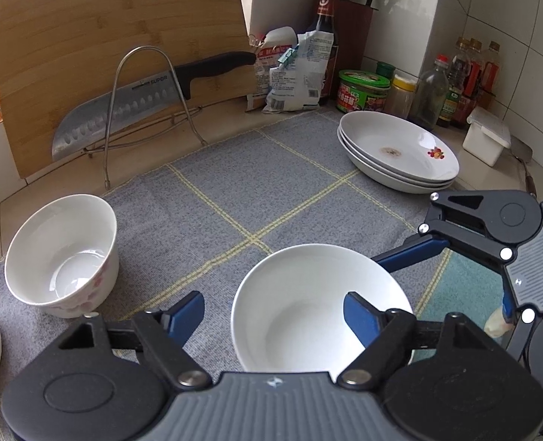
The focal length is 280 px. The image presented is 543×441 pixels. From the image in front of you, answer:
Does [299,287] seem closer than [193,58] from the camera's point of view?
Yes

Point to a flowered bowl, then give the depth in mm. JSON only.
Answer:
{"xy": [63, 254], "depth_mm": 201}

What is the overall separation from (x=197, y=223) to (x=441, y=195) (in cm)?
21.1

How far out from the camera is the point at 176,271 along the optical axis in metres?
0.220

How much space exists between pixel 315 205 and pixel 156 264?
171 mm

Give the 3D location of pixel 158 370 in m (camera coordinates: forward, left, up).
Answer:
(0.064, 0.031, -0.041)

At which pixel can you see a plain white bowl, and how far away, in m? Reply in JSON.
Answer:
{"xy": [315, 300], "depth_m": 0.184}

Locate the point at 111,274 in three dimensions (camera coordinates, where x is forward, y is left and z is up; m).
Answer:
(0.177, 0.117, -0.039)

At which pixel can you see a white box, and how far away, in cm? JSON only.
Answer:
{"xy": [487, 136], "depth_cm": 42.6}

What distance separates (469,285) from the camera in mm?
233

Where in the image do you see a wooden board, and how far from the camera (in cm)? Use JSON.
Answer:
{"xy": [109, 35], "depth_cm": 22.8}

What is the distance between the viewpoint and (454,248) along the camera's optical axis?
145 millimetres

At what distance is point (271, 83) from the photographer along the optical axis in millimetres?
431

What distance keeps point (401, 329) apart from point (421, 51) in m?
0.587

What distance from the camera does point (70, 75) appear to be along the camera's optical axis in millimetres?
214

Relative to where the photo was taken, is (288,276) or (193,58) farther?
(193,58)

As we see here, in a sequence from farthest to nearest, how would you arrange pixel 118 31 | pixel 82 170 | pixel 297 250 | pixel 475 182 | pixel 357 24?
1. pixel 357 24
2. pixel 475 182
3. pixel 82 170
4. pixel 118 31
5. pixel 297 250

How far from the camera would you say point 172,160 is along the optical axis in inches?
13.09

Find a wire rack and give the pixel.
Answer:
[110,111]

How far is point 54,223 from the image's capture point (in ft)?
0.629

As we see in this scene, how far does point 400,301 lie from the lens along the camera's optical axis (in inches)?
5.89

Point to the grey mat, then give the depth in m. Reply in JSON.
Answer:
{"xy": [263, 181], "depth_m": 0.317}

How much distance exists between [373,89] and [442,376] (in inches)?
19.86
